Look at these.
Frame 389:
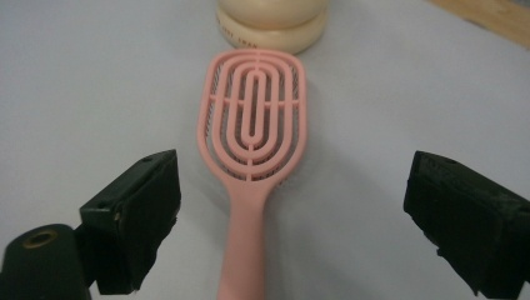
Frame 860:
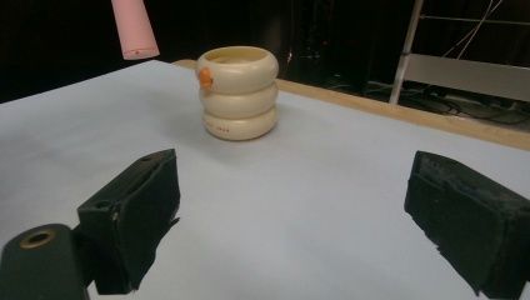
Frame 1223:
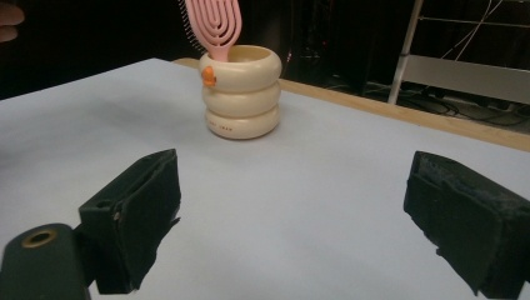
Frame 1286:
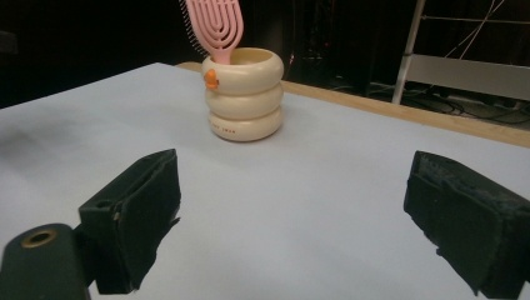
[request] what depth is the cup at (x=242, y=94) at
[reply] approx. 313 mm
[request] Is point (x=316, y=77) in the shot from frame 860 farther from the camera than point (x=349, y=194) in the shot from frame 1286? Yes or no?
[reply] yes
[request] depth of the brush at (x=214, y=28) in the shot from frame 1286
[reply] approx. 322 mm
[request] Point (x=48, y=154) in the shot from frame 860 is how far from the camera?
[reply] approx. 339 mm
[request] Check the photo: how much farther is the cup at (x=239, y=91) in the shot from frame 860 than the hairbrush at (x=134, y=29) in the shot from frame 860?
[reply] approx. 86 mm
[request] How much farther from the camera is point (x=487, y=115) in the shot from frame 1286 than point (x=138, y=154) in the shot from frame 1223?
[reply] 1363 mm
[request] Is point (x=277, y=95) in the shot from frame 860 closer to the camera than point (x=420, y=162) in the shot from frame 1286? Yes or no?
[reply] no
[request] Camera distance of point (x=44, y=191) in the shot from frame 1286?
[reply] approx. 286 mm
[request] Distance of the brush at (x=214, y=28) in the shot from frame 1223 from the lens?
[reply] approx. 321 mm
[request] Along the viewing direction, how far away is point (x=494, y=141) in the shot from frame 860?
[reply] approx. 371 mm
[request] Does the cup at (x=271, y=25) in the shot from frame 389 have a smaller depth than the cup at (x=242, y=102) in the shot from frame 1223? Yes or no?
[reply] yes
